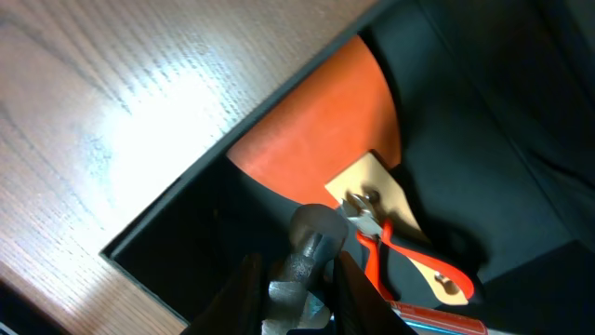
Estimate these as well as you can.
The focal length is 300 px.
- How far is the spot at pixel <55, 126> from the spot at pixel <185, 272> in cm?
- around 13.6 cm
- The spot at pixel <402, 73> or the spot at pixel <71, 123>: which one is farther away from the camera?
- the spot at pixel <71, 123>
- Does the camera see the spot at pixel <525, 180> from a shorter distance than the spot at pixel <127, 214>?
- yes
